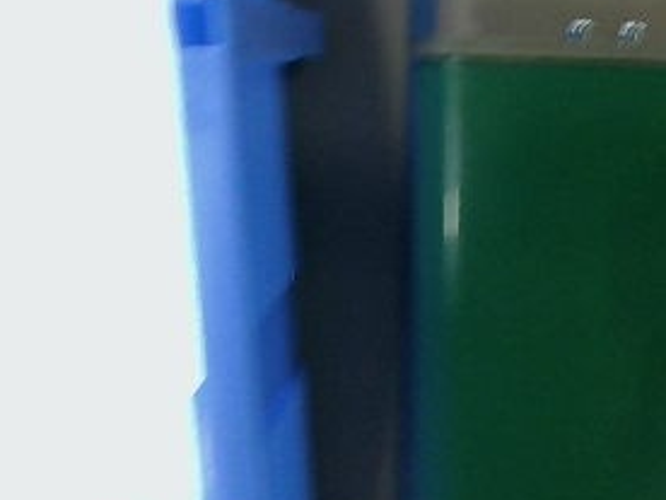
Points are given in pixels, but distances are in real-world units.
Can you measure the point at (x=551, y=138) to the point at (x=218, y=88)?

Around 10 cm.

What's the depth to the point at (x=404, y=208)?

Around 37 cm.

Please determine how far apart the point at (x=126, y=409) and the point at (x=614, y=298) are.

Around 16 cm.

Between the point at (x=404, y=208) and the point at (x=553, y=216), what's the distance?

Around 8 cm.

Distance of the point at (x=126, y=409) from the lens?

Around 36 cm.

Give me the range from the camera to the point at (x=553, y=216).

Around 30 cm.

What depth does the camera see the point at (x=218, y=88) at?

Around 23 cm.

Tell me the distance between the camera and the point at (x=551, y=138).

Around 29 cm.

